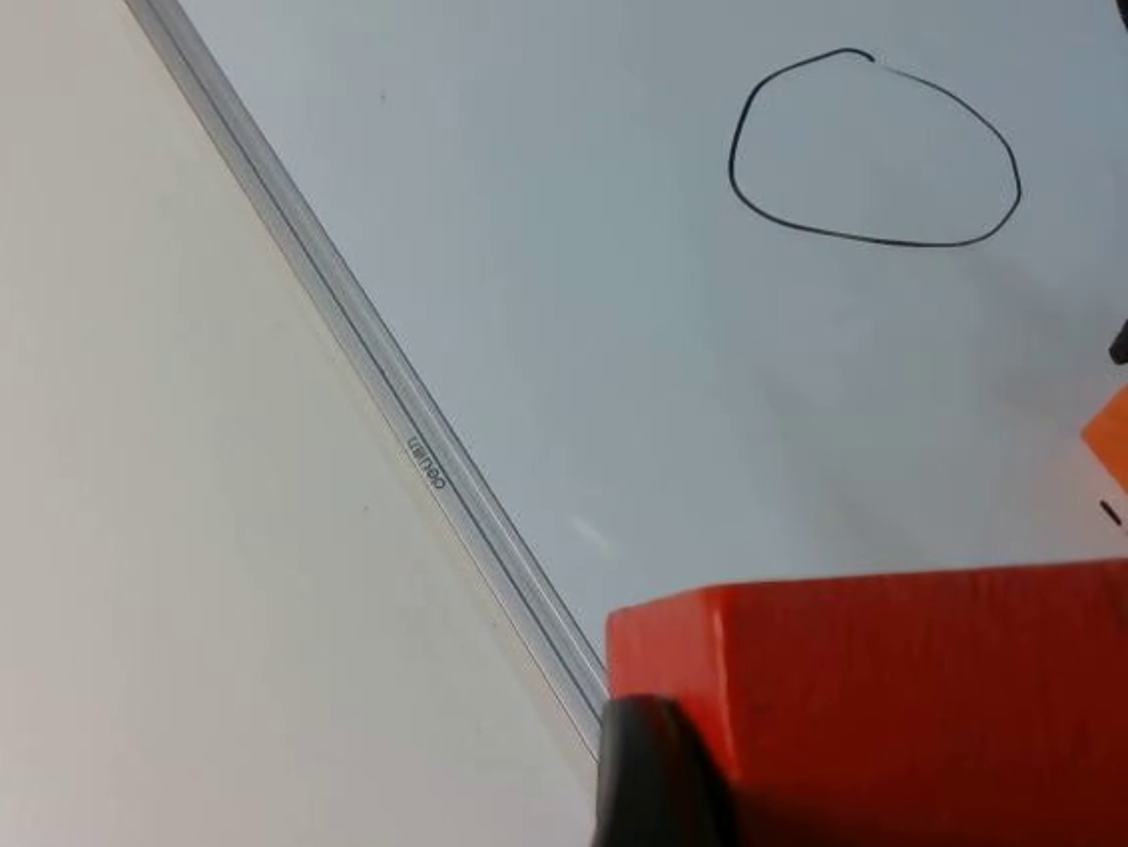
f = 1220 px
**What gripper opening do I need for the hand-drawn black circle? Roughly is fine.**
Around 108 mm across.

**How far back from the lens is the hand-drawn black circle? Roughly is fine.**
About 471 mm.

